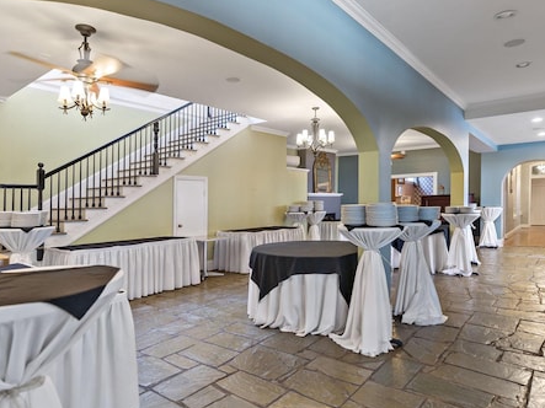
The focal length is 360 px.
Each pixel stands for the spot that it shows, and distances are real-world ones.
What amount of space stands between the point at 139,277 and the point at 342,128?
5.93 meters

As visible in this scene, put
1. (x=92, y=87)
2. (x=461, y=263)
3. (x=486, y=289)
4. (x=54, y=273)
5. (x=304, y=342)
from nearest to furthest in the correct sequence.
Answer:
(x=54, y=273) → (x=304, y=342) → (x=92, y=87) → (x=486, y=289) → (x=461, y=263)

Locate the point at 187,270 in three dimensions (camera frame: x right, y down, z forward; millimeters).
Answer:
(-1413, 1100, 5983)

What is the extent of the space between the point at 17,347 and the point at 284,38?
2505mm

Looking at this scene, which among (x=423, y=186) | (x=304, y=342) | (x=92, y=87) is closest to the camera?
(x=304, y=342)

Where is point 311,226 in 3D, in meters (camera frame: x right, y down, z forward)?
(0.94, 0.53, 8.67)

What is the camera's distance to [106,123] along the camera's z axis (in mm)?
7122

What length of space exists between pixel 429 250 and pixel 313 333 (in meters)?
3.88

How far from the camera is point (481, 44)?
4298 millimetres

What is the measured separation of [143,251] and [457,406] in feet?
14.0

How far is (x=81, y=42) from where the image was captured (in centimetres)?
375

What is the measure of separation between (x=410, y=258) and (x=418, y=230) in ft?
1.21

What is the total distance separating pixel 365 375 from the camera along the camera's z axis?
2875 mm

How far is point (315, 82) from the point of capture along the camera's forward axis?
3251 millimetres

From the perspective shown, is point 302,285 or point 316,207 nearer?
point 302,285

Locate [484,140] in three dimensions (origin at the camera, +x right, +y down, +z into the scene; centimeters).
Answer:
(537, -163, 911)

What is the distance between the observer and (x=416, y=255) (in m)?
4.25

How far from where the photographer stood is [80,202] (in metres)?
6.36

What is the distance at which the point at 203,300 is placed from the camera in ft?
16.6

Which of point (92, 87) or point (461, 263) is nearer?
point (92, 87)

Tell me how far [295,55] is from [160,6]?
119 cm

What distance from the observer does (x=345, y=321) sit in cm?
379
